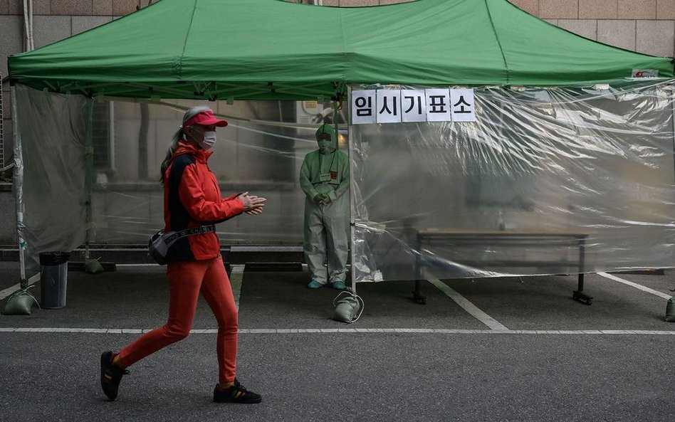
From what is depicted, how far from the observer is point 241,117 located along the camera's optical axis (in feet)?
34.0

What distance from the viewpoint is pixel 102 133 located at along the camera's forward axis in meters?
10.1

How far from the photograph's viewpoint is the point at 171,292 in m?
4.29

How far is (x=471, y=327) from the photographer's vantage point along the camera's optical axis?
21.9ft

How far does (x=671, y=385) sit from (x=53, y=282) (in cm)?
565

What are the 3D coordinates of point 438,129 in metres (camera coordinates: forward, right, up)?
(7.14, 1.01, 0.81)

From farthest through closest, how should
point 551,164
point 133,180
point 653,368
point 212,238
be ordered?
1. point 133,180
2. point 551,164
3. point 653,368
4. point 212,238

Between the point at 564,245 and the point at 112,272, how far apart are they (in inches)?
233

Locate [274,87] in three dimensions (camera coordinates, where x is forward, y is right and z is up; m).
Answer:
(8.43, -0.74, 1.45)

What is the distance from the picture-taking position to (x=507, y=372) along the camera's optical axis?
5.20 m

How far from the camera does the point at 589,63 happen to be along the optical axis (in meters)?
7.35

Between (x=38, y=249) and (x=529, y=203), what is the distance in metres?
5.20

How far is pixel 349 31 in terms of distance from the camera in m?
7.45

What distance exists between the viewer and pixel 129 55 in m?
6.95

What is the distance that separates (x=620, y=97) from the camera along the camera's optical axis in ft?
23.9

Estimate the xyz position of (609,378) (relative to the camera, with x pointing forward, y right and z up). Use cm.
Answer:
(509, 194, -119)

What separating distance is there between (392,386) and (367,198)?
8.47ft

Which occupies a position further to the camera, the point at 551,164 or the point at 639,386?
the point at 551,164

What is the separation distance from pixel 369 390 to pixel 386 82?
3211 millimetres

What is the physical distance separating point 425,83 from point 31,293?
192 inches

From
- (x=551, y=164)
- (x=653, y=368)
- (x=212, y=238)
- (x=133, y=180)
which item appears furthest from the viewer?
(x=133, y=180)

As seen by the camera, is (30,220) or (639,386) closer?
(639,386)

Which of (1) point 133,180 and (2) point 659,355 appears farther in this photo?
(1) point 133,180
